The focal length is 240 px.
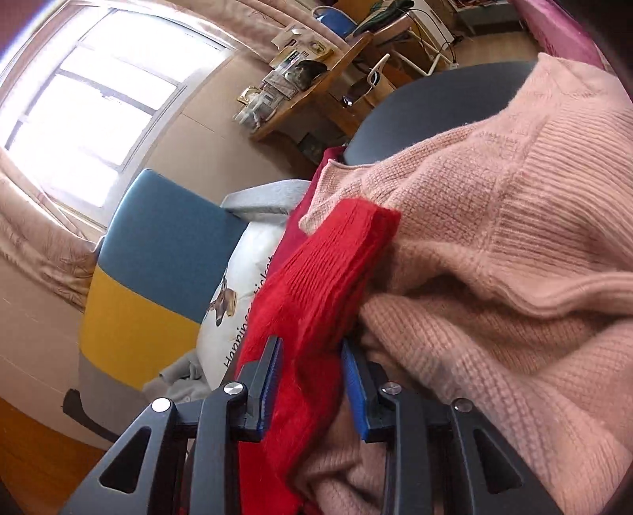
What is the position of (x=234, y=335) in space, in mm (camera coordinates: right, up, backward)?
(-169, -134, -504)

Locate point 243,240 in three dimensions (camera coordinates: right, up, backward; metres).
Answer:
(-0.181, 0.090, -0.619)

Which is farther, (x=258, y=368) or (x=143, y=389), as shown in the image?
(x=143, y=389)

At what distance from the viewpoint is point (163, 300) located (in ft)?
2.25

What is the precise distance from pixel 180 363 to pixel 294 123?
42.54 inches

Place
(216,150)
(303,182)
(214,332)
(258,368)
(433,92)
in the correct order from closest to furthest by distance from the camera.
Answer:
1. (258,368)
2. (433,92)
3. (303,182)
4. (214,332)
5. (216,150)

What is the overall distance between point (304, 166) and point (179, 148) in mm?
610

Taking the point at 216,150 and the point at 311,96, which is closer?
the point at 311,96

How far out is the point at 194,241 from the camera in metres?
0.70

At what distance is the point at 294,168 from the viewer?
43.34 inches

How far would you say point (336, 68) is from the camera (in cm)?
53.5

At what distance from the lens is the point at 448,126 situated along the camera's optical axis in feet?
0.55

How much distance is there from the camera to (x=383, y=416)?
2.49 inches

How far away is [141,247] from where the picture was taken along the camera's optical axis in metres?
0.64

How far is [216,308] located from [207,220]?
0.30 metres

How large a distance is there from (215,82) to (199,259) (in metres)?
0.86

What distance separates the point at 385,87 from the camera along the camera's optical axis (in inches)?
24.68

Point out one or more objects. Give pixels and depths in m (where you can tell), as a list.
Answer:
- white printed cushion (234, 285): 0.547 m
- pink knit sweater (495, 258)
- cluttered wooden desk (317, 91): 0.562 m
